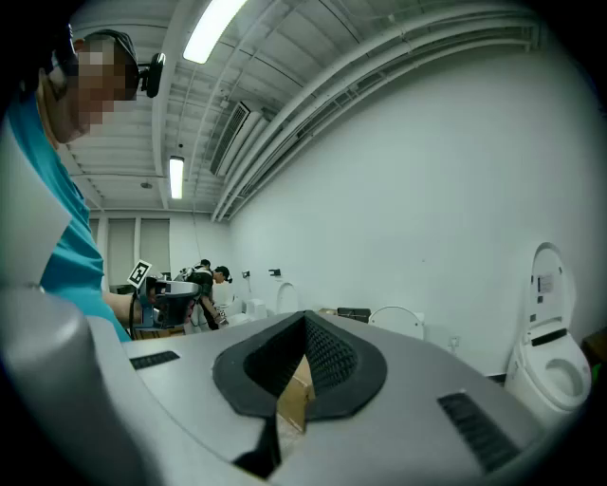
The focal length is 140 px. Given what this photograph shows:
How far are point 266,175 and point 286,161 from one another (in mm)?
540

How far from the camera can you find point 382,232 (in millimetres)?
1023

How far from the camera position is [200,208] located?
328.1 cm

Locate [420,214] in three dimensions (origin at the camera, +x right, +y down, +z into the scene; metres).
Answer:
(0.793, -0.174, 0.822)

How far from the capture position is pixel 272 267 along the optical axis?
7.002ft

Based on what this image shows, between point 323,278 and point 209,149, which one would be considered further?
point 209,149

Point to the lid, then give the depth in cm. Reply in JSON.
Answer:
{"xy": [396, 321], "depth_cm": 72.3}

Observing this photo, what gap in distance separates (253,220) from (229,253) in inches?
62.62

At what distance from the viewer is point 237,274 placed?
3.35 meters

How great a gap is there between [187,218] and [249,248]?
7.085 feet

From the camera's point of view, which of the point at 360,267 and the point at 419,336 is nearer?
the point at 419,336

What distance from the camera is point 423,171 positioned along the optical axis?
78.0cm

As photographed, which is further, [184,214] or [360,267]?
[184,214]

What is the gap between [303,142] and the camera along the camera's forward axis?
1.50m

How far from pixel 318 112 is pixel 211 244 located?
144.37 inches

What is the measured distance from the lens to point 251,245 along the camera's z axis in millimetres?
2679

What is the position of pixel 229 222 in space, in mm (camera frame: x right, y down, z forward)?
(-2147, -507, 3812)

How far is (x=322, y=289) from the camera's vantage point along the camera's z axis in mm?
1438
